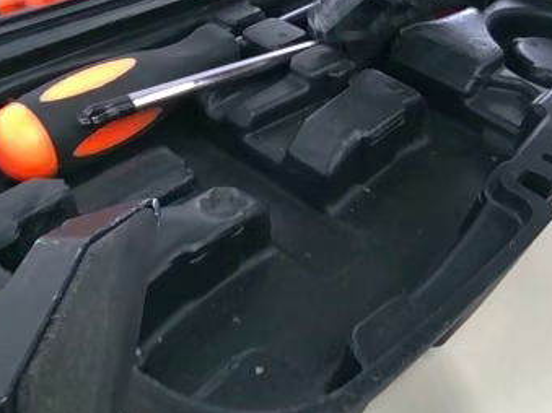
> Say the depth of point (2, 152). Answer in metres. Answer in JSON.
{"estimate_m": 0.170}
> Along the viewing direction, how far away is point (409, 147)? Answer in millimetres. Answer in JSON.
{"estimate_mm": 208}
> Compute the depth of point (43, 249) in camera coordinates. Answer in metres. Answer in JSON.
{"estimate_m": 0.078}
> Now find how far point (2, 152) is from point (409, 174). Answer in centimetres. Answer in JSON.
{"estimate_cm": 11.6}
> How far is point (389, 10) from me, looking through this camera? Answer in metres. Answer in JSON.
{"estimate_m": 0.217}
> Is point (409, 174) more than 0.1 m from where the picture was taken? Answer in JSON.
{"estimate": true}
